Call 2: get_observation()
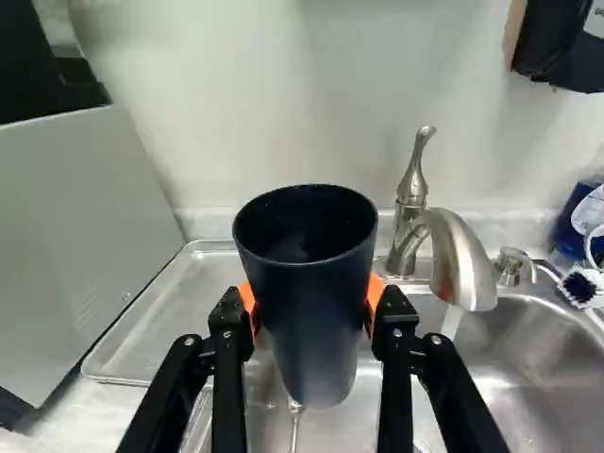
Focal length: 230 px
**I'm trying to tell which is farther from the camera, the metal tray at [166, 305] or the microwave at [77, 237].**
metal tray

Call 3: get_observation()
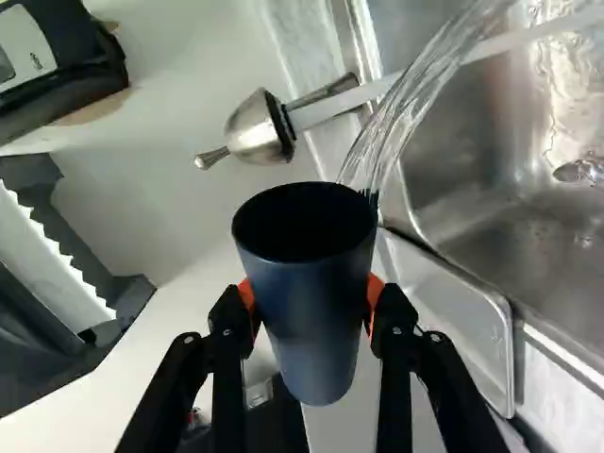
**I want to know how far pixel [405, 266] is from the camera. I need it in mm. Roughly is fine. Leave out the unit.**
501

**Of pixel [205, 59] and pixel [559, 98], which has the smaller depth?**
pixel [559, 98]

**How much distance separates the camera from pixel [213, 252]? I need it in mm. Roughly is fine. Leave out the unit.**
500

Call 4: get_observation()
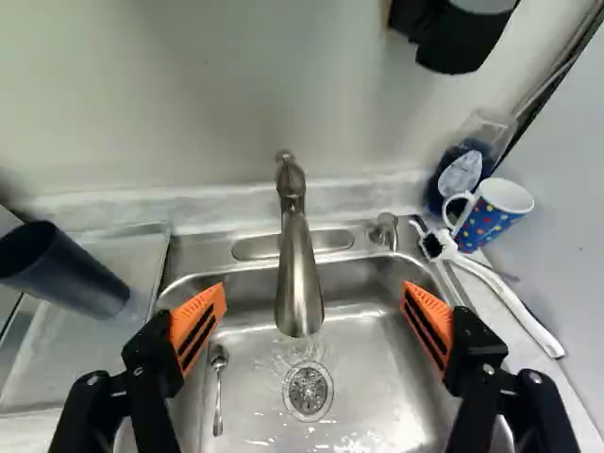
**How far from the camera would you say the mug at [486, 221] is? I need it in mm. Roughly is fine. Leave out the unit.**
409

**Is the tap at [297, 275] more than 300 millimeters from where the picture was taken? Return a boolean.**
False

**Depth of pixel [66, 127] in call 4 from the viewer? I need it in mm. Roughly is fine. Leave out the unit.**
341

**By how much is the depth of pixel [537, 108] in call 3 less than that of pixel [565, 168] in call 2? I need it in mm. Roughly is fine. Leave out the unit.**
109

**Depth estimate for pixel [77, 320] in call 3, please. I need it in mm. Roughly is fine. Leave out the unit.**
299

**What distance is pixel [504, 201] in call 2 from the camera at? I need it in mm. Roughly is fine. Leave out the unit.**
467

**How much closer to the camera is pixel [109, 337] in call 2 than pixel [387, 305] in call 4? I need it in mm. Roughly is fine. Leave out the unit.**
248

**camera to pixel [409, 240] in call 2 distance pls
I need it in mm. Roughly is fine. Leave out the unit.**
391

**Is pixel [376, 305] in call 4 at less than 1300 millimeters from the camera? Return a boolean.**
True

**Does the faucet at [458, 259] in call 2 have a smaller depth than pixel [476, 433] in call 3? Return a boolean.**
False

